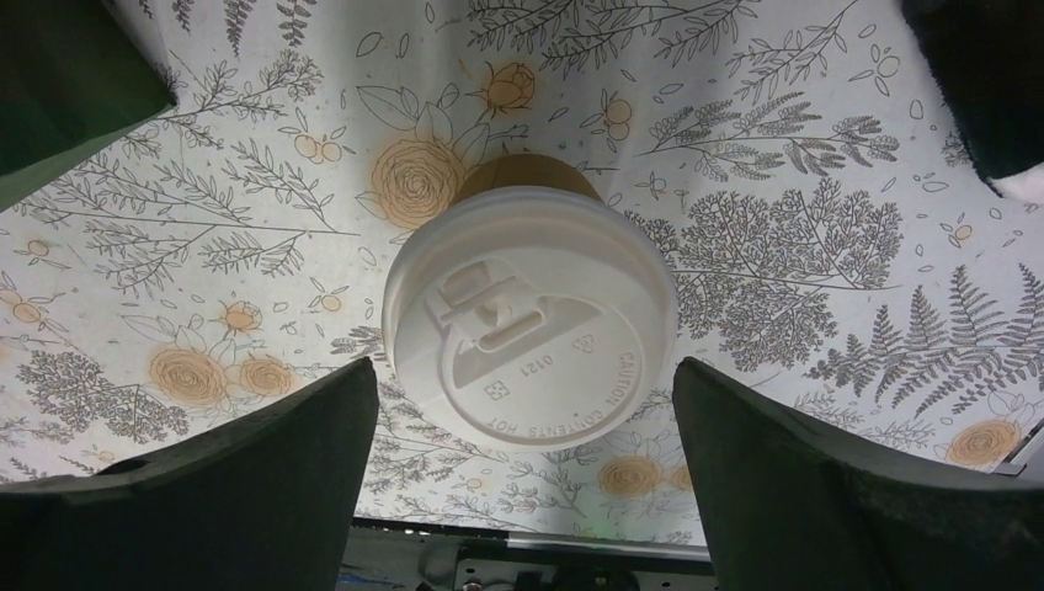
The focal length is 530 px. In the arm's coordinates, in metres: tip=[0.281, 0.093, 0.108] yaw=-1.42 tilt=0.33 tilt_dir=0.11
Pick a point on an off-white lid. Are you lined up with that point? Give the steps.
Off-white lid: at (531, 301)
Going straight down, the gripper lands at: (524, 354)
Error right in the image ≈ 0.003 m
Error up in the image ≈ 0.019 m
Image right, in the arm's axes = (cos(yaw), sin(yaw)) = (cos(-1.42), sin(-1.42)) = (0.150, -0.989)
Image up, in the arm's axes = (-sin(yaw), cos(yaw)) = (0.989, 0.150)
Move = error right × image right + error up × image up = 0.003 × (0.150, -0.989) + 0.019 × (0.989, 0.150) = (0.019, 0.000) m
New position = tip + move = (0.281, 0.093) + (0.019, 0.000) = (0.300, 0.093) m
Length of the move = √(0.019² + 0.000²) = 0.019 m
Lined up (within 0.02 m)? 0.019 < 0.02, so yes
